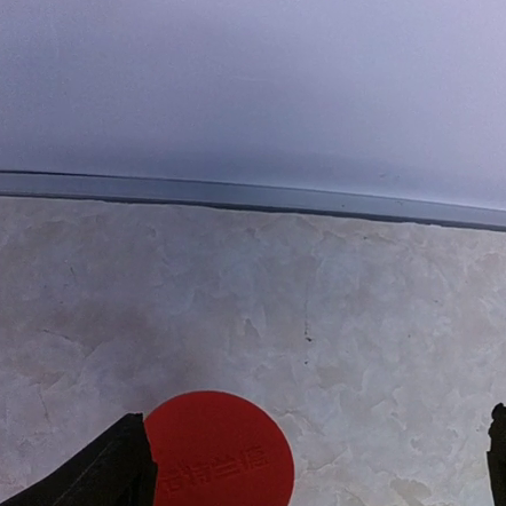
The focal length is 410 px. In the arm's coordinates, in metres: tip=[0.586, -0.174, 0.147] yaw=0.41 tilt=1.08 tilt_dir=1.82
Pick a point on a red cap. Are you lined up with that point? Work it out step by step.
Red cap: at (223, 457)
Going straight down, the gripper lands at: (295, 446)
Gap right in the image ≈ -0.023 m
Gap up in the image ≈ -0.004 m
Image right, in the arm's axes = (cos(yaw), sin(yaw)) = (cos(0.41), sin(0.41)) = (0.917, 0.399)
Image up, in the arm's axes = (-sin(yaw), cos(yaw)) = (-0.399, 0.917)
Move = gap right × image right + gap up × image up = -0.023 × (0.917, 0.399) + (-0.004) × (-0.399, 0.917) = (-0.019, -0.013) m
Goal = tip + move = (0.586, -0.174) + (-0.019, -0.013) = (0.567, -0.187) m
Length of the move = √((-0.019)² + (-0.013)²) = 0.023 m
Lined up (within 0.02 m)? 0.023 ≥ 0.02, so no
